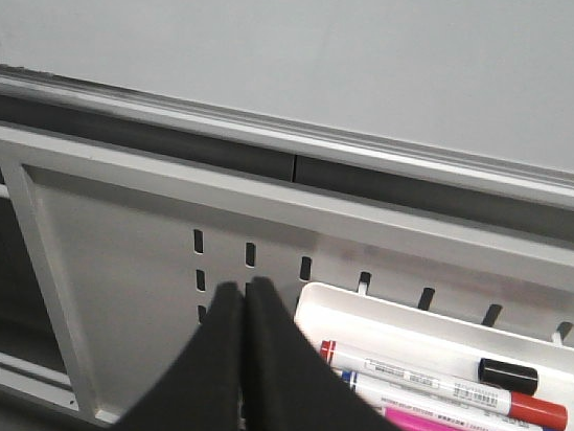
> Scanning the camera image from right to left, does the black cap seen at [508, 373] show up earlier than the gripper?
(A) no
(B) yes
(B)
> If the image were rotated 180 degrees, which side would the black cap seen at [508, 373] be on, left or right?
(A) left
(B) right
(A)
